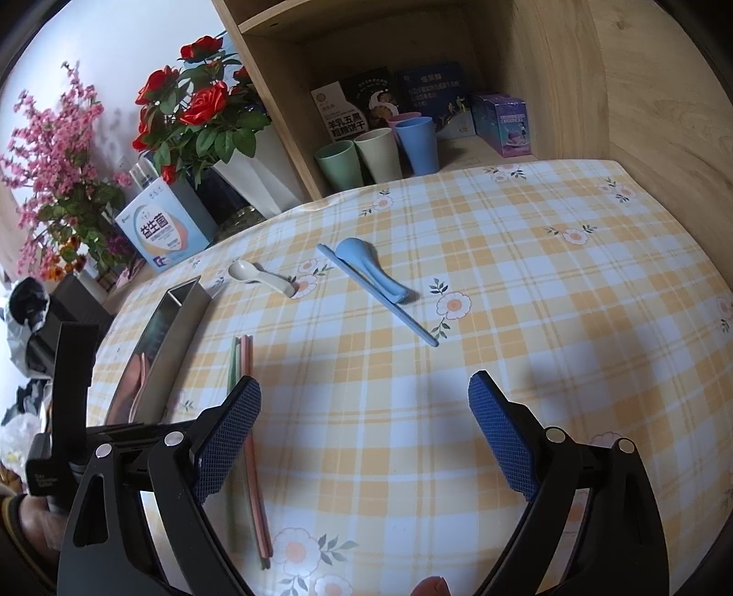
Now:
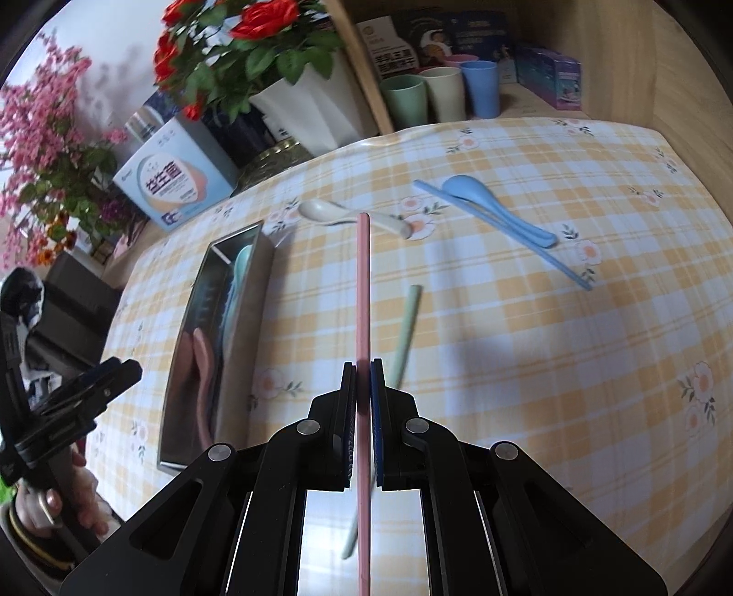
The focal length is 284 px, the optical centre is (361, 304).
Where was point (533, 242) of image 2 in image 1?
[387, 299]
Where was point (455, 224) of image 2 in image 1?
[330, 284]
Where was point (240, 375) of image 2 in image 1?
[158, 389]
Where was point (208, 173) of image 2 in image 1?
[188, 227]
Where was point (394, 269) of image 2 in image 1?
[271, 323]
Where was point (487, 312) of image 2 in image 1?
[321, 363]
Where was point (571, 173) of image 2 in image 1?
[473, 222]
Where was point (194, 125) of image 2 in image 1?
[175, 185]
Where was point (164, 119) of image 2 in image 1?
[158, 173]
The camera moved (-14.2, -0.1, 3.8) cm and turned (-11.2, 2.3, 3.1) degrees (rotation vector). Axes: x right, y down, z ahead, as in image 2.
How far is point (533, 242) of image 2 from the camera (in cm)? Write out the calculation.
In image 1: (387, 299)
Lens distortion: too large to triangulate
Depth ~ 21.7 cm
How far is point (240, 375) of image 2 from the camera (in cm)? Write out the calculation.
In image 1: (158, 389)
Lens distortion: too large to triangulate
Depth ~ 23.4 cm
